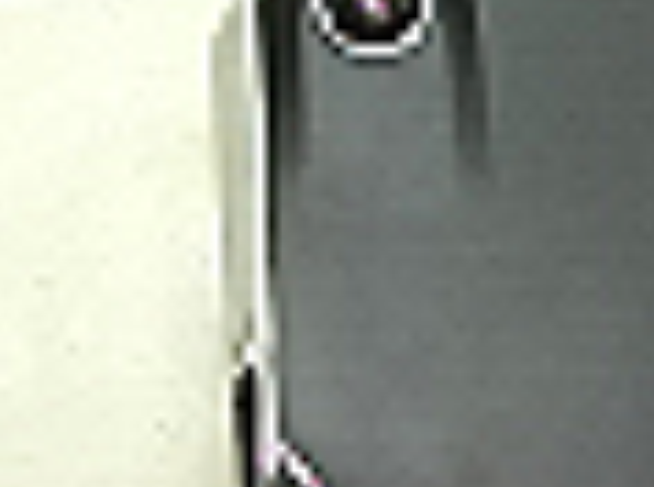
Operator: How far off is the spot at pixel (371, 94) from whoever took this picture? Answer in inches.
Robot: approx. 17.9 inches
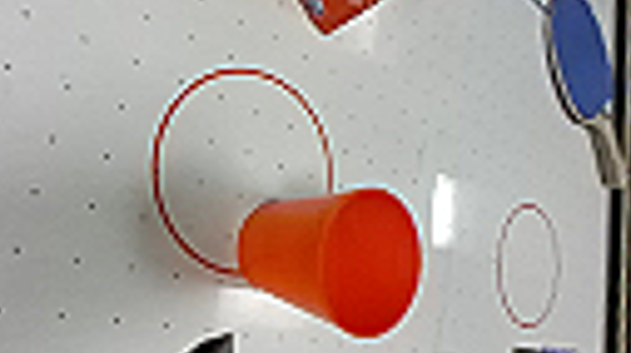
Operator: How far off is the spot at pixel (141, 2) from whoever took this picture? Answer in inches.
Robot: approx. 9.2 inches
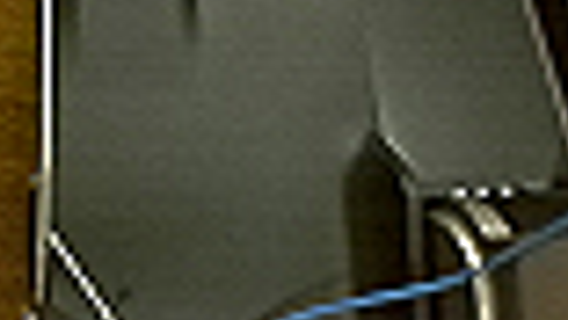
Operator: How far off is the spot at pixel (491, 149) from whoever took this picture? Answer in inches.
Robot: approx. 21.0 inches
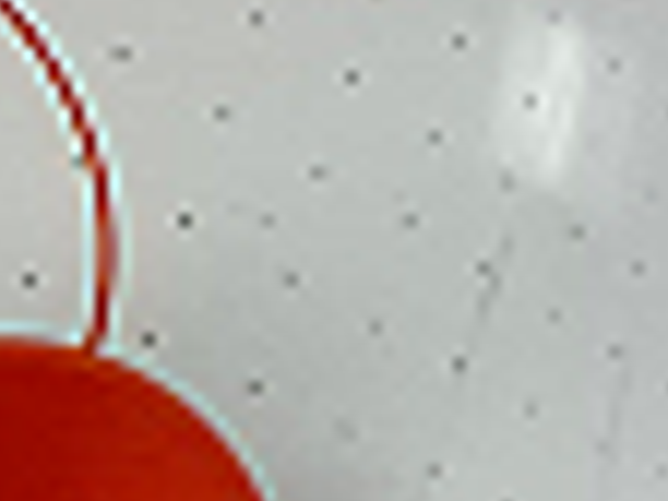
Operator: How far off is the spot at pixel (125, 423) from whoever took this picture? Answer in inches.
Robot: approx. 5.9 inches
